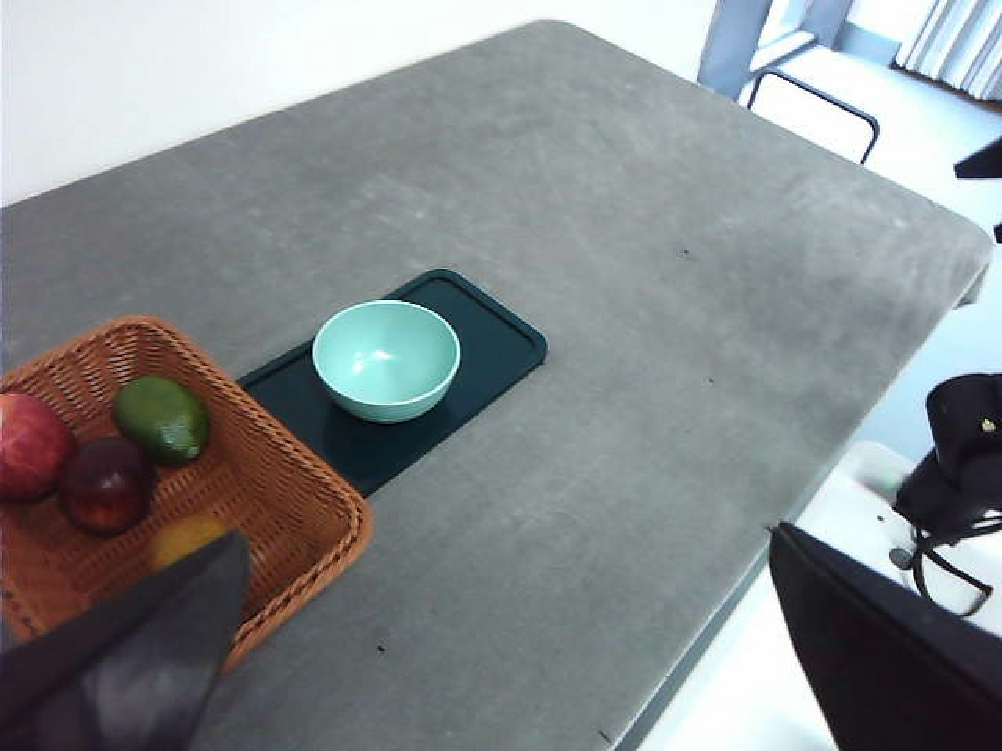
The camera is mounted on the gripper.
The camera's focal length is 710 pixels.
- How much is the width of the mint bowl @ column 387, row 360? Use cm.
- About 12.2 centimeters across.
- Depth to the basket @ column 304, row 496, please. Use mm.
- 511 millimeters.
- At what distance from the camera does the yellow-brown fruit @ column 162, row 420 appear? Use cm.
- 51.7 centimeters, roughly.
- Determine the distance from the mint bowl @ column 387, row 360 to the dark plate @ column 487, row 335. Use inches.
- Close to 4.1 inches.
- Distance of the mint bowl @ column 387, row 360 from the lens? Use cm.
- The mint bowl @ column 387, row 360 sits about 65.3 centimeters away.
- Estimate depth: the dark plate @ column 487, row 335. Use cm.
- The dark plate @ column 487, row 335 sits about 69.7 centimeters away.
